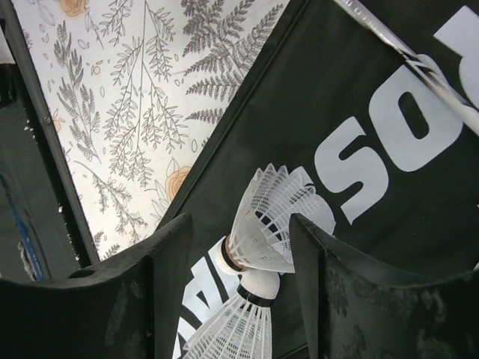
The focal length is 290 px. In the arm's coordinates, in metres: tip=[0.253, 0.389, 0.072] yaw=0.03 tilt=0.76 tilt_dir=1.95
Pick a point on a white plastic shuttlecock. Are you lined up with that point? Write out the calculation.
White plastic shuttlecock: pixel (257, 243)
Spot straight below the gripper: (250, 210)
Error right in the image ≈ 0.003 m
Error up in the image ≈ -0.019 m
Image right, in the arm's axes = (cos(yaw), sin(yaw)) = (cos(0.03), sin(0.03)) = (1.000, 0.030)
Image up, in the arm's axes = (-sin(yaw), cos(yaw)) = (-0.030, 1.000)
Move = error right × image right + error up × image up = 0.003 × (1.000, 0.030) + (-0.019) × (-0.030, 1.000) = (0.004, -0.019) m
New position = tip + move = (0.253, 0.389) + (0.004, -0.019) = (0.257, 0.370) m
Length of the move = √(0.004² + (-0.019)²) = 0.019 m
Lined up (within 0.02 m)? 0.019 < 0.02, so yes
